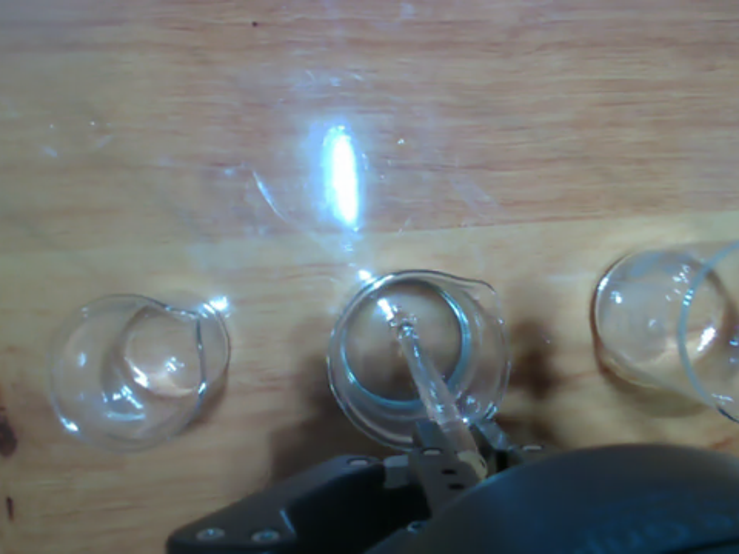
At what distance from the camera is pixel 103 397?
403 millimetres

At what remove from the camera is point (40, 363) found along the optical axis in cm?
40.1

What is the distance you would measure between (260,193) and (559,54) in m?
0.192

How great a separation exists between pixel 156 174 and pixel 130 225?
0.110 ft

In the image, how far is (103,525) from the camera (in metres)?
0.404

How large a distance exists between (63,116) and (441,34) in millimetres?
225

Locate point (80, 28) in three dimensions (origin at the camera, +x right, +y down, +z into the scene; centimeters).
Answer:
(-16.7, -14.4, 39.9)

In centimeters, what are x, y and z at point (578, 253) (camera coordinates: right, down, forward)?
(12.2, -1.4, 41.6)

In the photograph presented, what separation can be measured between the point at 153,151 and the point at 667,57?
305 mm

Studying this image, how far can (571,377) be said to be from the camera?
0.417m

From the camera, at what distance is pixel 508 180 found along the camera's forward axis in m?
0.413

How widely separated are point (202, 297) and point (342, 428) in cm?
11.3

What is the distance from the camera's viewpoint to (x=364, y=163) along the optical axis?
408 mm

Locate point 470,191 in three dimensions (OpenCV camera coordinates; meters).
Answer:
(0.059, -0.050, 0.412)

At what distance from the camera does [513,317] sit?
1.360 feet

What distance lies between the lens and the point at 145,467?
405mm

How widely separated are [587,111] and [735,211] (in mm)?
105

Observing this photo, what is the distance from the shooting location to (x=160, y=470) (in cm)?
40.5
